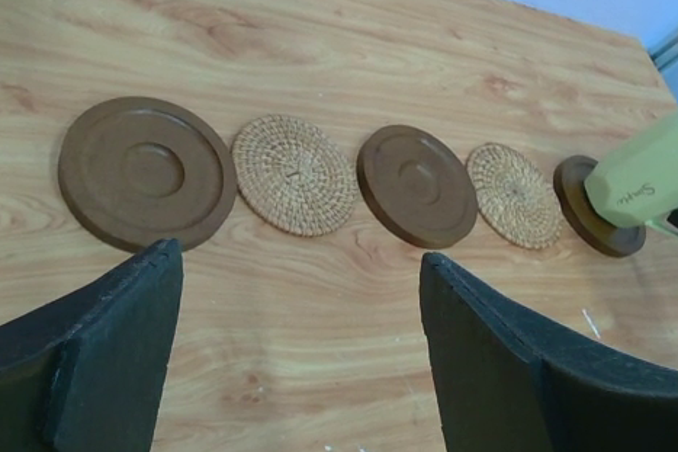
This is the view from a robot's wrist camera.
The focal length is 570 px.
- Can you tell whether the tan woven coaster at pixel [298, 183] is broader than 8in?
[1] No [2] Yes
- 1
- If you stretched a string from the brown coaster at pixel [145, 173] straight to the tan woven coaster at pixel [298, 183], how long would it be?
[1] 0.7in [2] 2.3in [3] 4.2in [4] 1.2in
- 3
